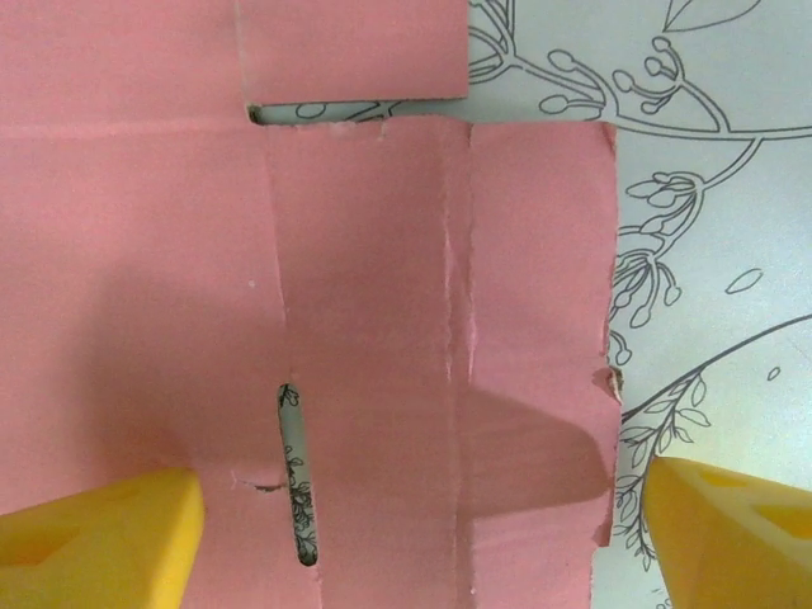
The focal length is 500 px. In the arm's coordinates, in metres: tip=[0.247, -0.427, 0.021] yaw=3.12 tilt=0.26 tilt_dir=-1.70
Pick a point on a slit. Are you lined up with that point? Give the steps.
Slit: pixel (292, 421)
Where the gripper would land: (419, 477)
Offset right in the image ≈ -0.024 m
Offset up in the image ≈ 0.012 m
Image right, in the arm's axes = (cos(yaw), sin(yaw)) = (cos(3.12), sin(3.12)) = (-1.000, 0.022)
Image up, in the arm's axes = (-sin(yaw), cos(yaw)) = (-0.022, -1.000)
Move = offset right · image right + offset up · image up = -0.024 · (-1.000, 0.022) + 0.012 · (-0.022, -1.000) = (0.024, -0.013) m
Goal = tip + move = (0.247, -0.427) + (0.024, -0.013) = (0.271, -0.440) m
Distance to move = √(0.024² + (-0.013)²) = 0.027 m
Lined up (within 0.02 m)? 0.027 ≥ 0.02, so no
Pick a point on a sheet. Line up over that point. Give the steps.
Sheet: pixel (700, 81)
Where the gripper would land: (419, 477)
Offset right in the image ≈ 0.047 m
Offset up in the image ≈ 0.071 m
Image right, in the arm's axes = (cos(yaw), sin(yaw)) = (cos(3.12), sin(3.12)) = (-1.000, 0.022)
Image up, in the arm's axes = (-sin(yaw), cos(yaw)) = (-0.022, -1.000)
Move = offset right · image right + offset up · image up = 0.047 · (-1.000, 0.022) + 0.071 · (-0.022, -1.000) = (-0.049, -0.070) m
Goal = tip + move = (0.247, -0.427) + (-0.049, -0.070) = (0.198, -0.497) m
Distance to move = √((-0.049)² + (-0.070)²) = 0.085 m
Lined up before moving (within 0.02 m)? 0.085 ≥ 0.02, so no
